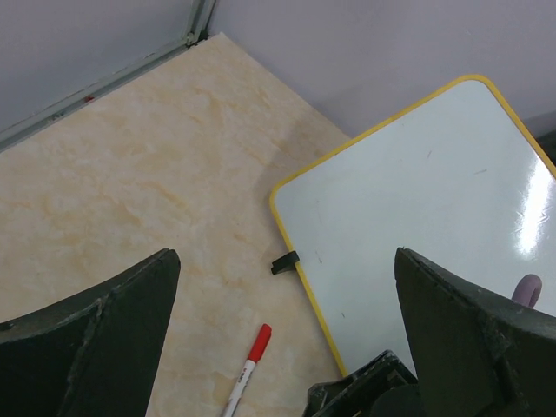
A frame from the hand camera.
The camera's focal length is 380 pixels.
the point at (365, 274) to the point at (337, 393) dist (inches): 5.0
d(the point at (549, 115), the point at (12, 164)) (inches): 26.4
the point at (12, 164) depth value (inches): 15.0
